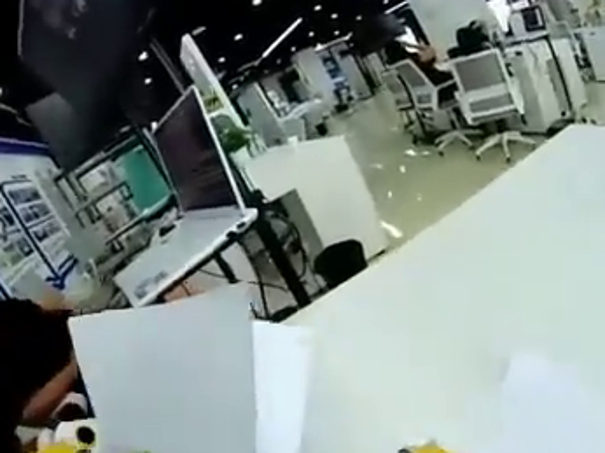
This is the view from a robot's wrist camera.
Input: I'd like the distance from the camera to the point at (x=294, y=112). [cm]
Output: 502.2 cm
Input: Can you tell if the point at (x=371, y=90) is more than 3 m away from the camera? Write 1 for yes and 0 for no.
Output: 1
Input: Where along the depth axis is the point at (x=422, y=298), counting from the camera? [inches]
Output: 18.3 in
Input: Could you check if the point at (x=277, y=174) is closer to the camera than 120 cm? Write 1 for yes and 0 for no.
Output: 0
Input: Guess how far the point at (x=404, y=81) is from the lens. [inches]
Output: 134.3 in
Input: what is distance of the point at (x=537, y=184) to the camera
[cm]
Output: 58.6 cm
